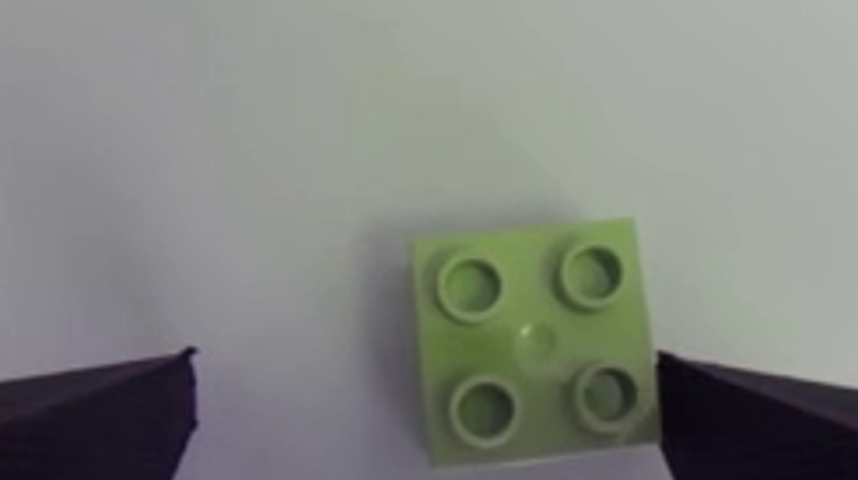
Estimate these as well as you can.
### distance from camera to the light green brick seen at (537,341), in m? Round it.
0.11

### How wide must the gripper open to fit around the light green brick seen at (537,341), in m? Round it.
0.03

